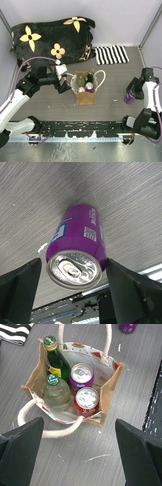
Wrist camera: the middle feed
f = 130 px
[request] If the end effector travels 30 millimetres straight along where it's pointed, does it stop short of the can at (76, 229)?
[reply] No.
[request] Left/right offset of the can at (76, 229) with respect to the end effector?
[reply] Right: 4 millimetres.
